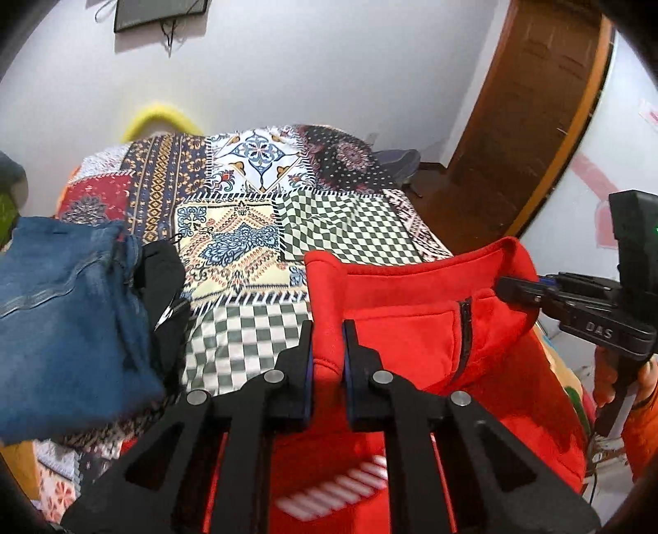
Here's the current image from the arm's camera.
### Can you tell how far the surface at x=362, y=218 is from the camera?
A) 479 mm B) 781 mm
A

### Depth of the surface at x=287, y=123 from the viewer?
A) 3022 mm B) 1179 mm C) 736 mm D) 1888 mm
B

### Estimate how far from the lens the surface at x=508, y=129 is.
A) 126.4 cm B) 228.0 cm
A

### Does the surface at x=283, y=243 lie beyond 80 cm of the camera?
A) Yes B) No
B

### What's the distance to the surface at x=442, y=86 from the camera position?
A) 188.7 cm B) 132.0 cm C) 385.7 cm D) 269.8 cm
B

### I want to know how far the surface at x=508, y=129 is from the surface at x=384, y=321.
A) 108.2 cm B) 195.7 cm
B

